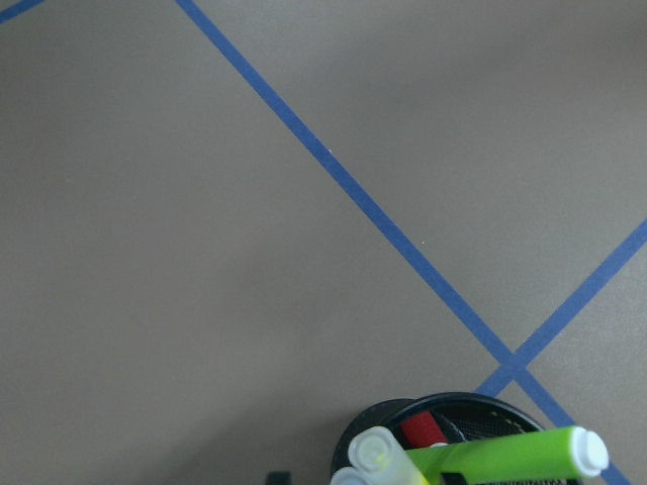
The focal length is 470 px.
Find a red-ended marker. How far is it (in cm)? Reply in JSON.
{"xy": [421, 429], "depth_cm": 23.0}
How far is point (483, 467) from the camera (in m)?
0.174
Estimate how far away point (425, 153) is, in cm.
31.0
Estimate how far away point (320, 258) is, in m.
0.285
